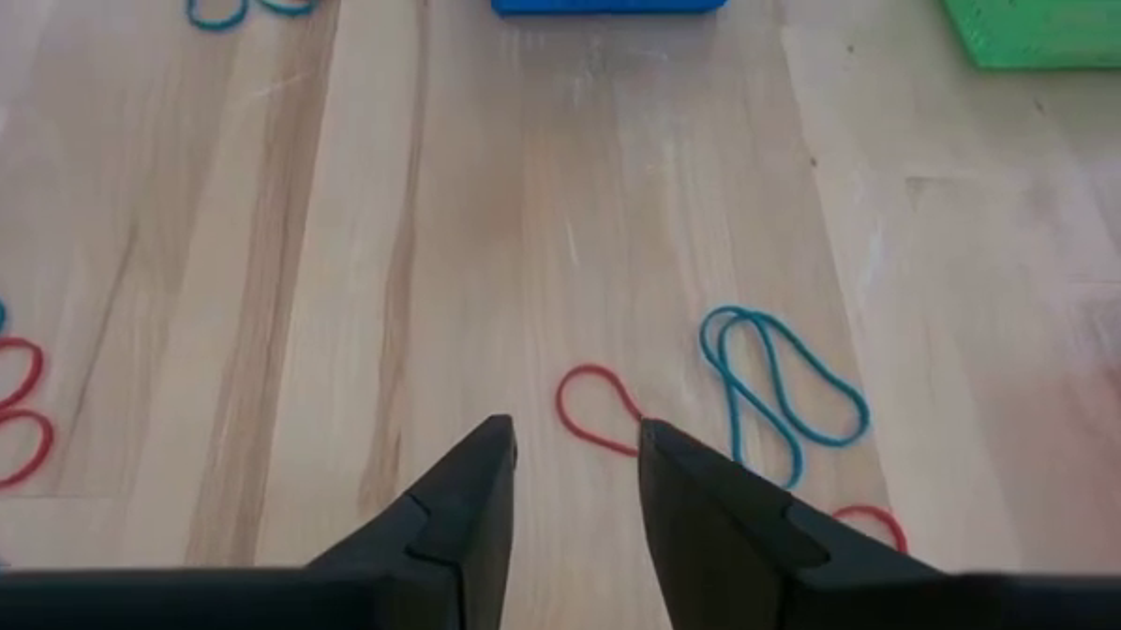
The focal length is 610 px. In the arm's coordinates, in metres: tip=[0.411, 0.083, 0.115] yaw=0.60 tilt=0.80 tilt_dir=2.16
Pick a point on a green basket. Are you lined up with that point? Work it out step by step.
Green basket: pixel (1028, 32)
Going straight down, the gripper lands at: (549, 530)
Offset right in the image ≈ 0.237 m
Offset up in the image ≈ 0.233 m
Image right, in the arm's axes = (cos(yaw), sin(yaw)) = (cos(0.60), sin(0.60)) = (0.825, 0.565)
Image up, in the arm's axes = (-sin(yaw), cos(yaw)) = (-0.565, 0.825)
Move = offset right * image right + offset up * image up = 0.237 * (0.825, 0.565) + 0.233 * (-0.565, 0.825) = (0.064, 0.326) m
New position = tip + move = (0.411, 0.083) + (0.064, 0.326) = (0.475, 0.409) m
Distance to move = sqrt(0.064^2 + 0.326^2) = 0.332 m
Lined up (within 0.02 m)? 0.332 >= 0.02, so no
